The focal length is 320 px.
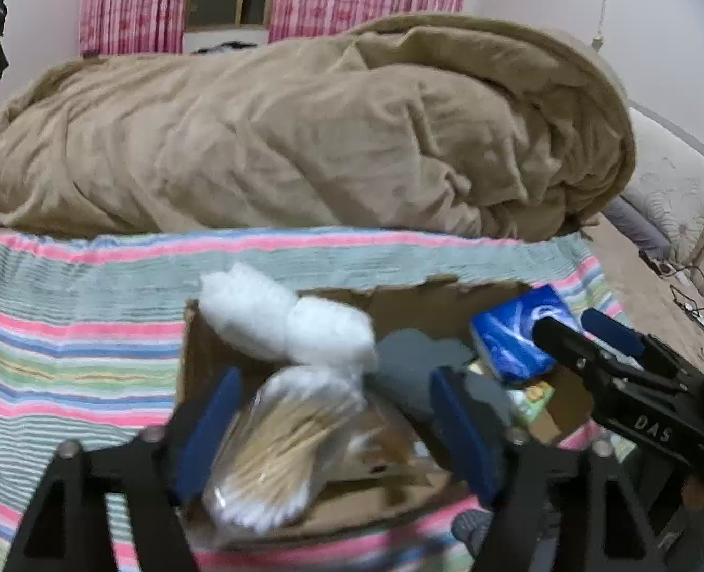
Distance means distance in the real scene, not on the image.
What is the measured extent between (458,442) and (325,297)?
0.382 ft

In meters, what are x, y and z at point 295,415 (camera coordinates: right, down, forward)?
(-0.020, 0.046, 0.106)

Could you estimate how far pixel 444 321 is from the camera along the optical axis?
22.3 cm

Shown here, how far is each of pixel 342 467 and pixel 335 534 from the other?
51 mm

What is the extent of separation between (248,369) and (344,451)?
0.293 feet

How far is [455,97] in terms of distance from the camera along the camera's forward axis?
333mm

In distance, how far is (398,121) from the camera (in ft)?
1.016

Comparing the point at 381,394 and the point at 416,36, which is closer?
the point at 381,394

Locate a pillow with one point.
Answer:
(673, 198)

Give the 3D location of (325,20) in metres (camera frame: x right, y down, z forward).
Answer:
(-0.158, -2.031, 1.804)

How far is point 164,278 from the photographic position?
243mm

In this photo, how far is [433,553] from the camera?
130 millimetres

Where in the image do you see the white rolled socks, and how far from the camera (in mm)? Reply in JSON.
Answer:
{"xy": [283, 323], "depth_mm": 134}

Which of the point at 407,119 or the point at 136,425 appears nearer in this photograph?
the point at 136,425

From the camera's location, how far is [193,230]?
31.2 centimetres

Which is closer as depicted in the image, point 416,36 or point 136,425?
point 136,425

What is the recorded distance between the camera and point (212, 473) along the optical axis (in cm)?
9.0

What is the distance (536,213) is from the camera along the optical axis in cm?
44.4

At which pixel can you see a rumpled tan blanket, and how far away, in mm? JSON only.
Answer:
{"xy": [309, 130], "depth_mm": 302}
